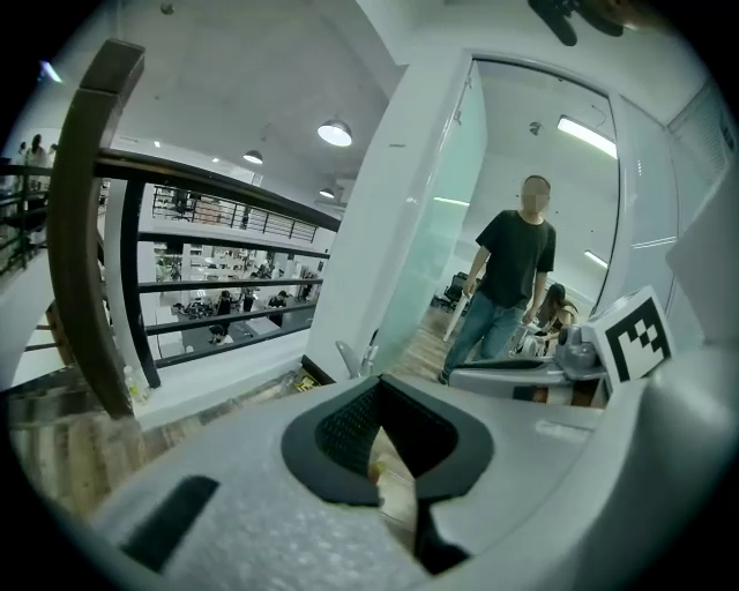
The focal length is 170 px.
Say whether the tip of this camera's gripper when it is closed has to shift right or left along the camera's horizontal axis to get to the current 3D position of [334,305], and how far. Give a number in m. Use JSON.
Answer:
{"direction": "left", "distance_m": 0.233}

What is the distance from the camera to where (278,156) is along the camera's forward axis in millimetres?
3891

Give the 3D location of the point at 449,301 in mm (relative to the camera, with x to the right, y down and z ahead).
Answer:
(2207, 279, 4939)

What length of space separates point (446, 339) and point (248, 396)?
2503 mm

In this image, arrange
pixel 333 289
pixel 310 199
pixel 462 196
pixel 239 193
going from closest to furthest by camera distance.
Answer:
pixel 239 193, pixel 333 289, pixel 462 196, pixel 310 199

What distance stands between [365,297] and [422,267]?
40.9 centimetres

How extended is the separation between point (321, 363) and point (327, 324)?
26.9cm

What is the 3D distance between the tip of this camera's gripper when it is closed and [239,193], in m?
0.761

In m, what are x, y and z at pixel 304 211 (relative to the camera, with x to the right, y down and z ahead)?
(-0.350, -0.399, 0.781)

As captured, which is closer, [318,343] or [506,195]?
[318,343]

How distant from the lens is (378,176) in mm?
769

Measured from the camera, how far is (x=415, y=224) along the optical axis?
2.417ft

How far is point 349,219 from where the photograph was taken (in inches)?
33.74

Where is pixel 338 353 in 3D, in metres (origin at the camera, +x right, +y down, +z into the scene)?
(-0.208, 0.351, 0.953)

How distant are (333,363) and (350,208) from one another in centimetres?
87.8

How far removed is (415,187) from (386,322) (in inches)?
26.55

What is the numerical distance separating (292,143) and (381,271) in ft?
16.737

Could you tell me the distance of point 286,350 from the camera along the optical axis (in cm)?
104.8

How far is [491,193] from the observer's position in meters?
3.733

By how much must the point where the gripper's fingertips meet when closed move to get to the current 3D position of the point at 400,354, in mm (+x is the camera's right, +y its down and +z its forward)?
(222, 530, 1450)

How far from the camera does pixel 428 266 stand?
112.9 cm

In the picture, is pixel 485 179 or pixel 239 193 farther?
pixel 485 179

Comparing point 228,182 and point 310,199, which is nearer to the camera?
point 228,182

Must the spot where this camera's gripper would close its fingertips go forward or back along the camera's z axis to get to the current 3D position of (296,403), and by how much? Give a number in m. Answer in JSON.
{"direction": "back", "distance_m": 0.043}

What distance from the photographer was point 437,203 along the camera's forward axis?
818 millimetres

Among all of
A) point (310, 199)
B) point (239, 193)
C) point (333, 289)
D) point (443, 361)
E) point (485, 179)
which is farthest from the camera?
point (310, 199)

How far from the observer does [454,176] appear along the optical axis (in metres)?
0.874
